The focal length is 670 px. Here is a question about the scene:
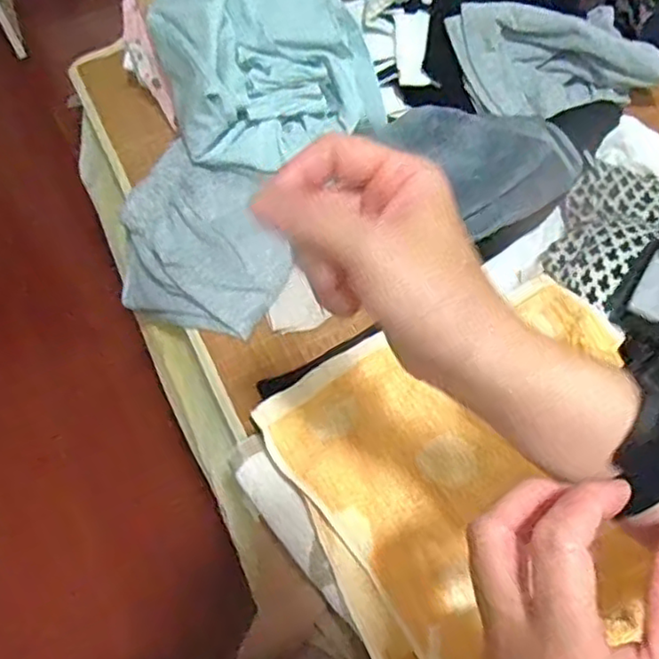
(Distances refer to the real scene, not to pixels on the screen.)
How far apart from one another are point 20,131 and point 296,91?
117.9 cm

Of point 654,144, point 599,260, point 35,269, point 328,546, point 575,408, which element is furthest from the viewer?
point 35,269

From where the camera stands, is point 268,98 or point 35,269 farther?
point 35,269

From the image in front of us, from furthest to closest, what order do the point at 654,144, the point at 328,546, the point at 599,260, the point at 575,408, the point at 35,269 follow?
the point at 35,269, the point at 654,144, the point at 599,260, the point at 328,546, the point at 575,408

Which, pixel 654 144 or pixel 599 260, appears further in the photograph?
pixel 654 144

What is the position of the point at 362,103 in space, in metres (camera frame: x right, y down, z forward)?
(0.039, -0.260, 0.773)

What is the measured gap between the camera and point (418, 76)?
0.764 meters

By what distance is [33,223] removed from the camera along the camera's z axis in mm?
1762

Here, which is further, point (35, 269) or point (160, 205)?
point (35, 269)

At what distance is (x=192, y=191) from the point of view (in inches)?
28.70

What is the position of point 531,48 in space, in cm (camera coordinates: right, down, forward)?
(23.6, -32.7, 76.9)

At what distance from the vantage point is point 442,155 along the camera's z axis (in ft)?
2.313

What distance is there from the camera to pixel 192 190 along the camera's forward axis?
0.730 meters

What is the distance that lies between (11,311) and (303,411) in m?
1.503

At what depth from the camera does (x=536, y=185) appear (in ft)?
2.145

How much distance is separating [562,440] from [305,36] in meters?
0.619

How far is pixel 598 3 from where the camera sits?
0.796 m

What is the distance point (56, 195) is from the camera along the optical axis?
174.6 cm

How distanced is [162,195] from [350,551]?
452 mm

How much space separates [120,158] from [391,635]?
2.227ft

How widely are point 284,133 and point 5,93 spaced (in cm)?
118.2

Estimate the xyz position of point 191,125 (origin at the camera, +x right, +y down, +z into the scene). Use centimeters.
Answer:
(-14.4, -21.5, 72.2)

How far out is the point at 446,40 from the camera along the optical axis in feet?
2.464
